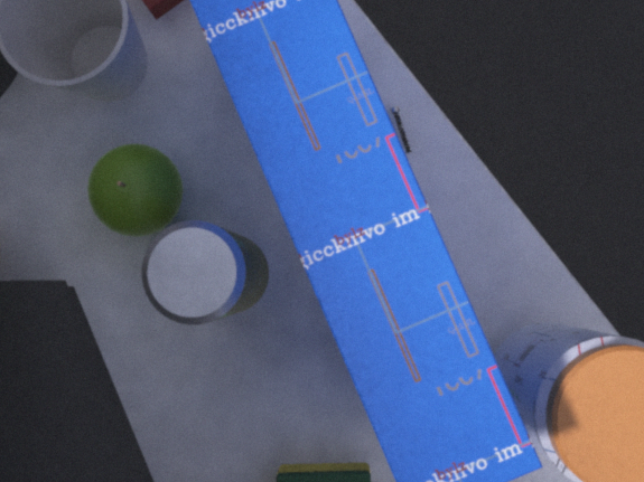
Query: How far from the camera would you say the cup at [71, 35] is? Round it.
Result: 52 centimetres
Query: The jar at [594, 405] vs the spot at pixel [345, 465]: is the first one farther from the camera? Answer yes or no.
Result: no
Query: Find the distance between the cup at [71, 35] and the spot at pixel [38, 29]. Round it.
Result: 4 centimetres
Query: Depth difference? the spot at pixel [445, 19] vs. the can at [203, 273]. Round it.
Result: 92 centimetres
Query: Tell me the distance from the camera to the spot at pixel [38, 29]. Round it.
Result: 48 centimetres
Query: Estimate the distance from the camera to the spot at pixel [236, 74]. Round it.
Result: 33 centimetres
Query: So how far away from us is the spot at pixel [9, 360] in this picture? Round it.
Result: 39 centimetres
